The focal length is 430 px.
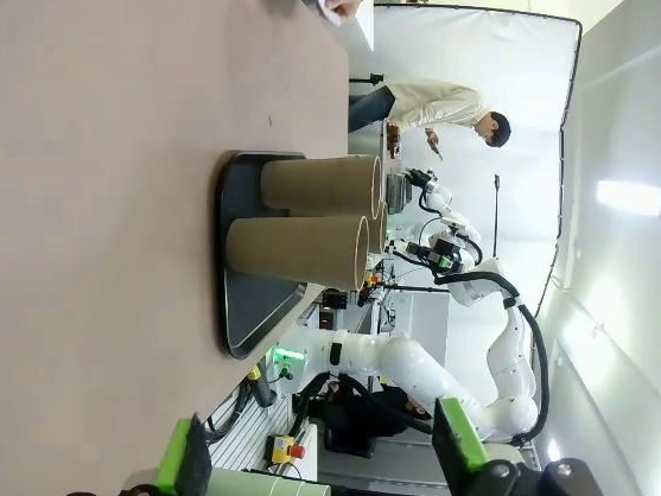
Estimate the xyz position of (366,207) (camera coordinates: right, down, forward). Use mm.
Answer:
(45, -52, 546)

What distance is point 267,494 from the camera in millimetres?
664

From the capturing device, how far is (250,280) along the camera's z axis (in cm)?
58.1

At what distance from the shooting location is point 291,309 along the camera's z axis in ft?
2.36

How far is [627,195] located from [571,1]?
335.6 centimetres

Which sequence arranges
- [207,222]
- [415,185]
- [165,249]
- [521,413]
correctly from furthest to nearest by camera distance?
[415,185] → [521,413] → [207,222] → [165,249]

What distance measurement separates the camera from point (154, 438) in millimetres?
363

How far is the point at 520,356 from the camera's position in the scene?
1.07 metres

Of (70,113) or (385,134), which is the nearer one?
(70,113)

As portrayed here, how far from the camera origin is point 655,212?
223.2 cm

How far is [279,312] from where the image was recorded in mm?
684

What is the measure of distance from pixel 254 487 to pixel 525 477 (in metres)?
0.72

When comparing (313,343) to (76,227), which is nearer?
(76,227)

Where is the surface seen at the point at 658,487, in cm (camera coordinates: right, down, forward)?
(187.2, 134.3, 165.0)

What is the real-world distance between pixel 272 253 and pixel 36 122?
295 mm

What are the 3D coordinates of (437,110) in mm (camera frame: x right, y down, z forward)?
(654, -841, 2505)

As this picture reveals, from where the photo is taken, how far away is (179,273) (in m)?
0.41

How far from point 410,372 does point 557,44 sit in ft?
9.12

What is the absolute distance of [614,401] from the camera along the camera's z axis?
245.9cm

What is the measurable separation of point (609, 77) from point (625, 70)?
320 millimetres

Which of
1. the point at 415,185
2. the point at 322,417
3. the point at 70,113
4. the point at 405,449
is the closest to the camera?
the point at 70,113

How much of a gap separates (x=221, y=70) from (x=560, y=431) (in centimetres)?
398.0

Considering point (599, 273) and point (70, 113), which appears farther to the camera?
point (599, 273)
